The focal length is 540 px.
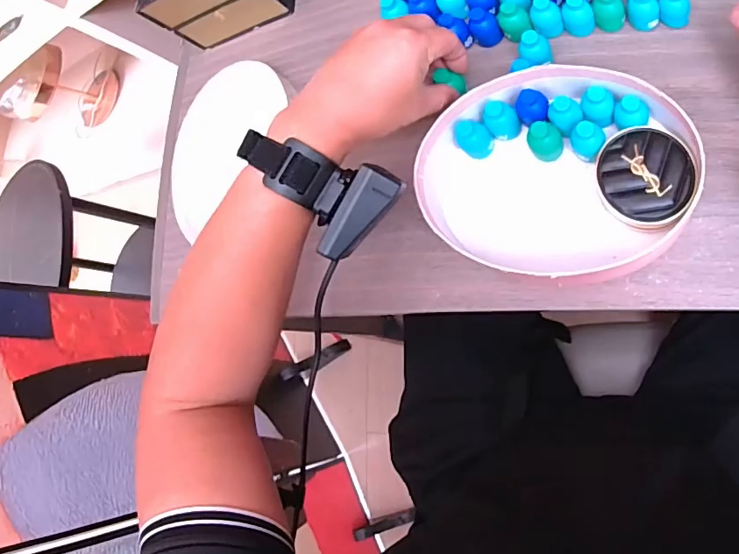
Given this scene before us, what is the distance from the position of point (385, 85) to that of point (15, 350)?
642mm

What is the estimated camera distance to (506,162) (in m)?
0.419

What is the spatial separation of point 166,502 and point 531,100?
14.21 inches

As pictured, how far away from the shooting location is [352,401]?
119.2 centimetres

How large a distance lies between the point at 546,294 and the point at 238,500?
258mm

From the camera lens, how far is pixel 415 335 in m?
0.617

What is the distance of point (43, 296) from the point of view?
29.82 inches

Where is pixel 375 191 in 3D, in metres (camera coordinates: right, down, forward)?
(0.003, -0.056, 0.352)

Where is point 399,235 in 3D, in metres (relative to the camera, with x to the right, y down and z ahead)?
(0.025, -0.035, 0.453)

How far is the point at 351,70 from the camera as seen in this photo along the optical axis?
344 millimetres

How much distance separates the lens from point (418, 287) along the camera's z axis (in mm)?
438

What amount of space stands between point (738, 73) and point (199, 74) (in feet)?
1.877

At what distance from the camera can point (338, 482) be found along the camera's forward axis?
43.05 inches

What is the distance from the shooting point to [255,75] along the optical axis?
0.512 meters

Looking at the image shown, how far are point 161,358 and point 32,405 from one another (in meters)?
0.457

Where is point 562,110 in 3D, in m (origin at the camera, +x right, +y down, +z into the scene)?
(0.136, -0.124, 0.362)

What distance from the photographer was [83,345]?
0.768 meters

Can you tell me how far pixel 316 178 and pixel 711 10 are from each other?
351mm
